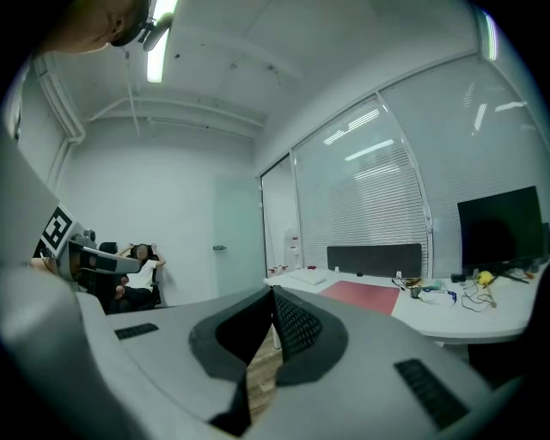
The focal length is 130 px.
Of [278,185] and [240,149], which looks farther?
[278,185]

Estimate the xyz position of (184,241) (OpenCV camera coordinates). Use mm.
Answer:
(-1375, 312, 1728)

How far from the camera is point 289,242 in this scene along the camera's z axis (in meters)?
2.725

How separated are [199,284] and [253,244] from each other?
1090mm

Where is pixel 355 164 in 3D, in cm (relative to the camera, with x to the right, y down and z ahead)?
(72.6, -51.3, 100.6)

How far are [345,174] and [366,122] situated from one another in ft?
1.804

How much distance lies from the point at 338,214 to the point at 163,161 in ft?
8.625

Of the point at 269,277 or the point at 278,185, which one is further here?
the point at 278,185

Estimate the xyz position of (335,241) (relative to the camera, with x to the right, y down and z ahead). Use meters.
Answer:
(0.582, 0.197, 1.168)

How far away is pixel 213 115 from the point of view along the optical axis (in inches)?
73.26

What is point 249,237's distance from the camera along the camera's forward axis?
7.116ft

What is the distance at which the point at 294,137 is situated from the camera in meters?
1.620

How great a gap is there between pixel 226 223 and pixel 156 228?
1.090 metres

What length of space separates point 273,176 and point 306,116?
4.714ft

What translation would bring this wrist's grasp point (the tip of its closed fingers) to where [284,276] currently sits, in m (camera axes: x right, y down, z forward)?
(0.101, 0.460, 1.048)

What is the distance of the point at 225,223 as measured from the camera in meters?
2.045

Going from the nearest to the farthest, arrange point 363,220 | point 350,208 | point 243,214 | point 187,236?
point 363,220, point 350,208, point 187,236, point 243,214

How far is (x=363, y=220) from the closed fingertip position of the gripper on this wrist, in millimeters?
1137

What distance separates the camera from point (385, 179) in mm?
806

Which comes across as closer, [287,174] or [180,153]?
[180,153]

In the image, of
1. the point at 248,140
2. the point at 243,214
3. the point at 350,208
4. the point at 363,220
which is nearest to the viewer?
the point at 363,220

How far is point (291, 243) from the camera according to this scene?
268.6 centimetres

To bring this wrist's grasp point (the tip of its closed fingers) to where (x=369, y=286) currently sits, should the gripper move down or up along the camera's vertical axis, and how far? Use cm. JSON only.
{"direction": "down", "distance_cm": 37.4}

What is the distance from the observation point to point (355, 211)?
3.348 feet

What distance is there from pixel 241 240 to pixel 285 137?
178.5 centimetres

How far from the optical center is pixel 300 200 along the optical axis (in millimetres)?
1557

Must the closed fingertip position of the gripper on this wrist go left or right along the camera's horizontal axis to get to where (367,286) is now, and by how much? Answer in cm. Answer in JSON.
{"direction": "right", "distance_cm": 61.3}
